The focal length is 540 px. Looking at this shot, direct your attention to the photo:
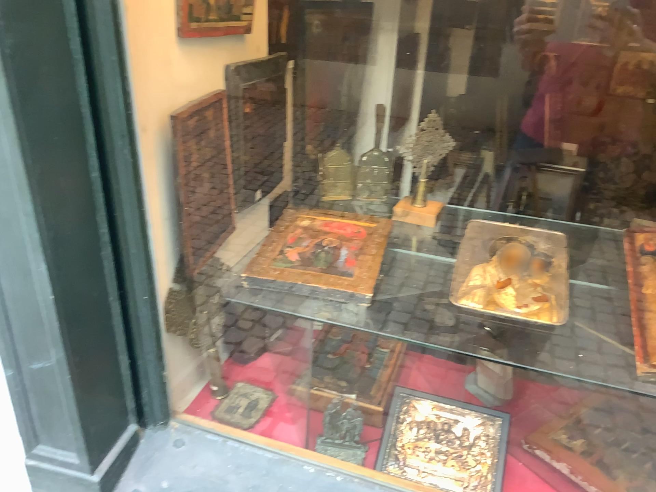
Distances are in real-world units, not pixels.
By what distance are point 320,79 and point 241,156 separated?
0.19 metres

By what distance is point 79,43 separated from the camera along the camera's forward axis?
0.88m

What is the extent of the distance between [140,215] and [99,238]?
96 mm

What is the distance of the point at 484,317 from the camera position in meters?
1.04

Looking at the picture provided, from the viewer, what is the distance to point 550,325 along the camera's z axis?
3.19 ft

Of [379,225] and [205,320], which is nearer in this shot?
[379,225]

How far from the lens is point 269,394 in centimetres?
142

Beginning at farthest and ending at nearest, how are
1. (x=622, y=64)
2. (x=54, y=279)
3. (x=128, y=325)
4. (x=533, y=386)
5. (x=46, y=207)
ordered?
(x=128, y=325) → (x=533, y=386) → (x=54, y=279) → (x=46, y=207) → (x=622, y=64)

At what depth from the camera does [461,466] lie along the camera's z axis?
3.89 feet

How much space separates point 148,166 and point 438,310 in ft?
2.10

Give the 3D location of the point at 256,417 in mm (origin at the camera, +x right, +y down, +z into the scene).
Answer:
(-165, 428, 1353)

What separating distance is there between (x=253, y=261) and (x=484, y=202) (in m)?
0.50

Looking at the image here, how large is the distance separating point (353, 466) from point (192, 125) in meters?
0.82

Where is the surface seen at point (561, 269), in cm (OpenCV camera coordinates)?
(37, 4, 84)

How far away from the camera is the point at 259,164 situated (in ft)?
3.03

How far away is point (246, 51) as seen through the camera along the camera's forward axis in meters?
1.36

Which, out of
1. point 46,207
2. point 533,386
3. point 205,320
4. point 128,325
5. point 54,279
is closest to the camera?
point 46,207

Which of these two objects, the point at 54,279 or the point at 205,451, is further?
the point at 205,451

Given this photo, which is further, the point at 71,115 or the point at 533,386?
the point at 533,386

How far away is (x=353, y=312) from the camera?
3.48 feet

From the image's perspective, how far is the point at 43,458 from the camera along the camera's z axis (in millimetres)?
1146

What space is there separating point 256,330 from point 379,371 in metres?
0.47

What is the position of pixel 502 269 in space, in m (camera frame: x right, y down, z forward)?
(0.32, 0.04, 0.98)
